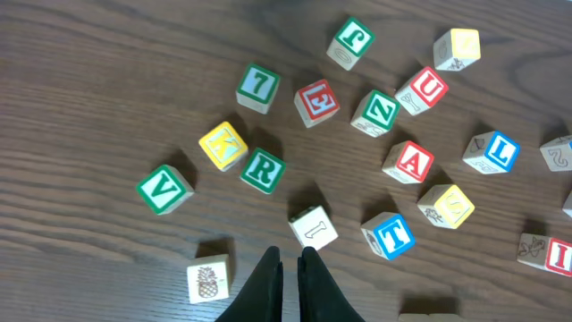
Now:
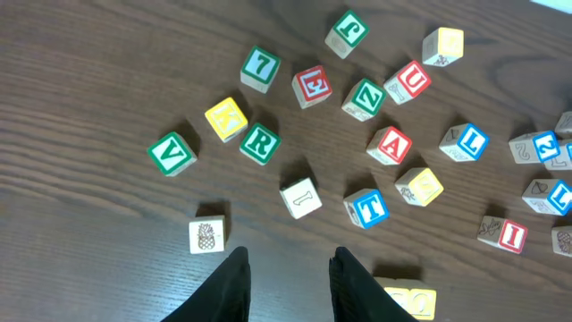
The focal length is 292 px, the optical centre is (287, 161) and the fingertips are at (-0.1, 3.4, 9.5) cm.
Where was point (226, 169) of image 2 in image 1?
[227, 201]
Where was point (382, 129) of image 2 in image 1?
[398, 144]
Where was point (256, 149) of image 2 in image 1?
[258, 178]
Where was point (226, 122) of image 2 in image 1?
[223, 149]
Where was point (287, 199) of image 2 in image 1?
[298, 232]
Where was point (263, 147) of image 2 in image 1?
[266, 174]
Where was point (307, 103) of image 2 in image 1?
[312, 121]
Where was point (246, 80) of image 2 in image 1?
[243, 100]
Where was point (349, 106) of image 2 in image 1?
[360, 122]
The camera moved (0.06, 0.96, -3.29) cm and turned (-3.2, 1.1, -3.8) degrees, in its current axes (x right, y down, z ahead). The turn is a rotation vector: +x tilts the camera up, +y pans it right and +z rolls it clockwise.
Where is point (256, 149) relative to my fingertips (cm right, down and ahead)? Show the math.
Same point in image 1: (258, 178)
Lens distortion: small, but the parallax is too slight for a reliable depth
Estimated depth ≈ 27.5 cm
Right of the camera = (x - centre x) · depth / focal length = (256 - 287) · 27.5 / 292 = -2.9 cm
Down from the camera = (y - centre y) · depth / focal length = (149 - 161) · 27.5 / 292 = -1.1 cm
Offset = (right, down, depth) - fingertips = (-2.9, -1.1, 27.5) - (-0.1, 3.4, 9.5) = (-2.8, -4.5, 18.0) cm
Between the fingers? no
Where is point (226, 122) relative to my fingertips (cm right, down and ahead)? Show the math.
Same point in image 1: (223, 149)
Lens distortion: small
Without the rotation = (223, 149) rotated by (3.2, -1.1, 3.8) degrees = (218, 128)
Shift in x = 218 - 226 = -8 px, too small to triangulate
Estimated depth ≈ 27.2 cm
Right of the camera = (x - centre x) · depth / focal length = (226 - 287) · 27.2 / 292 = -5.7 cm
Down from the camera = (y - centre y) · depth / focal length = (122 - 161) · 27.2 / 292 = -3.6 cm
Offset = (right, down, depth) - fingertips = (-5.7, -3.6, 27.2) - (-0.1, 3.4, 9.5) = (-5.6, -7.0, 17.7) cm
Between the fingers? no
